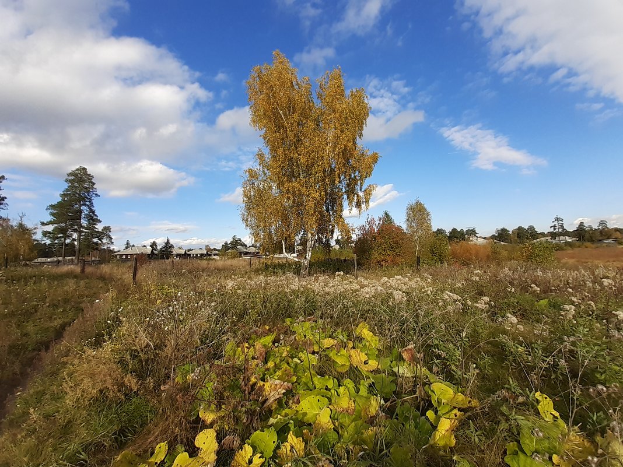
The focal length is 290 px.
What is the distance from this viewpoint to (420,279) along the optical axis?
7.52 metres

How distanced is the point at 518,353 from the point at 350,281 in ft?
13.9

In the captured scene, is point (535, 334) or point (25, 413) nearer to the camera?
point (535, 334)

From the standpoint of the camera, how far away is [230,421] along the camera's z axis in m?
2.11

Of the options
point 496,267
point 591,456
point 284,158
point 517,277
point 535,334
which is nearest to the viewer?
point 591,456

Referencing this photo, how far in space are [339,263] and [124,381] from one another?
17.2 metres

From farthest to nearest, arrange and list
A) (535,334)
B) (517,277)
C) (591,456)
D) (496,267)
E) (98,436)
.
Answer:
(496,267) > (517,277) > (535,334) > (98,436) > (591,456)

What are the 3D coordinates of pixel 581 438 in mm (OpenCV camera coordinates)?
(1492, 1135, 1584)

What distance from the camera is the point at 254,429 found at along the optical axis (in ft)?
6.83

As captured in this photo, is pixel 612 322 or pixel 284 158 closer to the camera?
pixel 612 322

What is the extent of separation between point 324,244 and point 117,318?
1155 cm

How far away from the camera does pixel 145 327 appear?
12.8ft

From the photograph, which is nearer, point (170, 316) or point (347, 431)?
point (347, 431)

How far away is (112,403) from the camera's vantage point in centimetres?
299

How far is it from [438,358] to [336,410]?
1.31 m

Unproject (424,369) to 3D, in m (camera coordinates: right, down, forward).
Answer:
(0.94, 1.13, 2.38)

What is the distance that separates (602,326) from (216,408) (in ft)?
13.5

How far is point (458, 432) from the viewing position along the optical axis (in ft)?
5.85

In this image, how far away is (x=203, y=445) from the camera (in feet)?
5.97

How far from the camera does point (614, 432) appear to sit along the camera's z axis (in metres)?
1.54

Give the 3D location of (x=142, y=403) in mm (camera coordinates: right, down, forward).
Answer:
(-1707, 1716, 2896)

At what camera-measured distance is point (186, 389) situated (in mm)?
2445

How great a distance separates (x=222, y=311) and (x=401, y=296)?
273 centimetres
